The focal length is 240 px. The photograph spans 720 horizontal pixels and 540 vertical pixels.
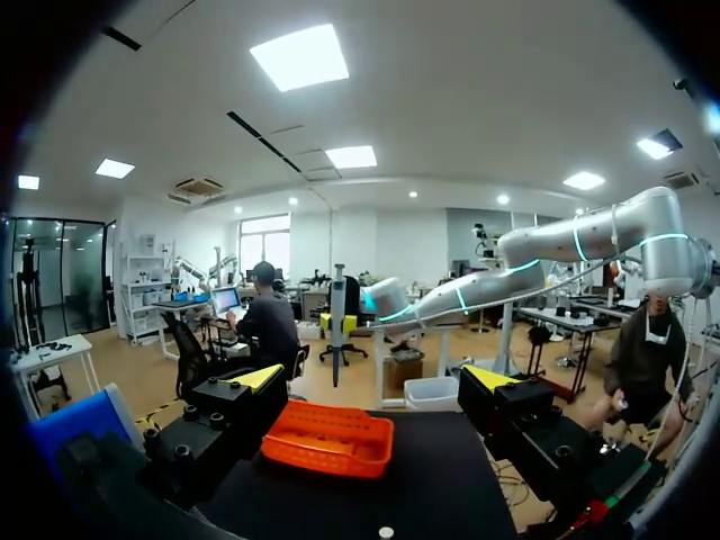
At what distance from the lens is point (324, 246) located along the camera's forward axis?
207.54 inches

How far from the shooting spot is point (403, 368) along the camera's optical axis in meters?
2.14

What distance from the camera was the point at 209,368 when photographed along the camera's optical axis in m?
0.93

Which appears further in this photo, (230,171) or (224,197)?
(224,197)

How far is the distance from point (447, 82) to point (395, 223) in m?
3.85

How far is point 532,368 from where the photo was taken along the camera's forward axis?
7.261ft

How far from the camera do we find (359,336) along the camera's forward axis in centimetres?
385.1

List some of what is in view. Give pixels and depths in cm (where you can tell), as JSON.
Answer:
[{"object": "stopper", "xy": [386, 532]}, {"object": "orange basket", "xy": [326, 439], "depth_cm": 47.9}]

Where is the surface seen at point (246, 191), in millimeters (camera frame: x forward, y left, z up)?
(3776, 2300, 1664)

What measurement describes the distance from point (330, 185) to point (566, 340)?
4.85m

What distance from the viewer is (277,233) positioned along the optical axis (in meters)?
5.45

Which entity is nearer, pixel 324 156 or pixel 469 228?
pixel 324 156

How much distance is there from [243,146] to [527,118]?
311.9cm

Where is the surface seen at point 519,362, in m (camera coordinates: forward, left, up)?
(2.484, -1.878, -1.033)

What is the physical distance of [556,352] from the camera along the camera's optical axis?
8.449 ft

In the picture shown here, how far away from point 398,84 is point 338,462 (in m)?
2.23

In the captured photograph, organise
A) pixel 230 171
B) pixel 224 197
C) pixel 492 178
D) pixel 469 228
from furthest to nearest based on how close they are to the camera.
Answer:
pixel 469 228
pixel 224 197
pixel 492 178
pixel 230 171

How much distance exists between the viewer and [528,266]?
492 millimetres
